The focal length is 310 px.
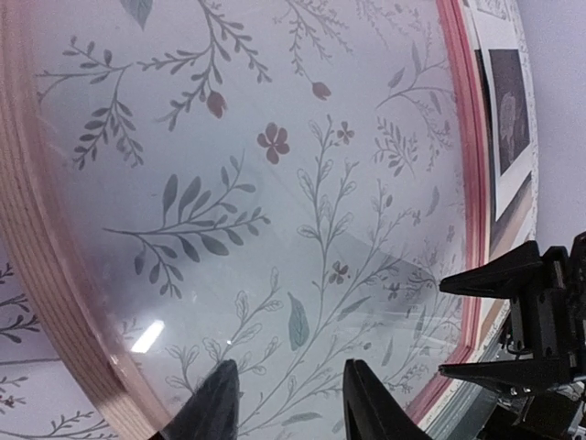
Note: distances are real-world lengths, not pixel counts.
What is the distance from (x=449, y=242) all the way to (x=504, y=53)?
308 mm

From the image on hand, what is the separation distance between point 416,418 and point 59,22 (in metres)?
0.383

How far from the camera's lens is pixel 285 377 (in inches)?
6.08

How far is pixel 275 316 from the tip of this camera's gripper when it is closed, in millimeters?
53

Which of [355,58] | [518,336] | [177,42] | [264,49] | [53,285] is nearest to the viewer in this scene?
[53,285]

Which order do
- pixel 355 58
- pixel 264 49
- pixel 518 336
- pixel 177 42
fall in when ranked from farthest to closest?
pixel 518 336
pixel 355 58
pixel 264 49
pixel 177 42

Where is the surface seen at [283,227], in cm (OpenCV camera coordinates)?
(-0.3, 0.6, 14.2)

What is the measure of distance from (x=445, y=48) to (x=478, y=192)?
137mm

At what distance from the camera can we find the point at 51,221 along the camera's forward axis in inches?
3.18

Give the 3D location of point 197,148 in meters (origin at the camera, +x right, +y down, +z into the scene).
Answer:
(-0.035, -0.026, 0.113)

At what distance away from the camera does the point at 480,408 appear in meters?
0.542

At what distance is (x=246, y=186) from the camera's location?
5.05 inches

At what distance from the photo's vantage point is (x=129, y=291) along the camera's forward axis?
10.3 centimetres

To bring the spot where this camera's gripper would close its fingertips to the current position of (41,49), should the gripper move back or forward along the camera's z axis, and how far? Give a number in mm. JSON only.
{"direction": "back", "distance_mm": 21}

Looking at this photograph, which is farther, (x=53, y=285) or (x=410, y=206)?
(x=410, y=206)

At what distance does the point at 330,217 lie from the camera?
0.159 metres

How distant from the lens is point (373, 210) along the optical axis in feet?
0.589

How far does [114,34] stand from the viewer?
0.087 m

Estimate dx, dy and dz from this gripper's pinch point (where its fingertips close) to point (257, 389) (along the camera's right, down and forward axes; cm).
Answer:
(-1.7, 3.8, 5.1)

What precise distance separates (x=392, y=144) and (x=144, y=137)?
145 mm

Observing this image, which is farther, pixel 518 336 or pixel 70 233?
pixel 518 336

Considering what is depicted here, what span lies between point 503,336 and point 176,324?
2.129 ft

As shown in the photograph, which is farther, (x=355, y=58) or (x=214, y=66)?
(x=355, y=58)

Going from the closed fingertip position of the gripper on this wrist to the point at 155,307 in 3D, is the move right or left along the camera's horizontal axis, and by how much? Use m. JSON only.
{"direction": "left", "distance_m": 0.053}

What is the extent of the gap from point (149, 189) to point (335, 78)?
0.107m

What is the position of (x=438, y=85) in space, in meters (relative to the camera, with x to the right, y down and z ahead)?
(0.119, -0.105, 0.218)

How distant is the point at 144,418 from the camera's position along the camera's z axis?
9.2cm
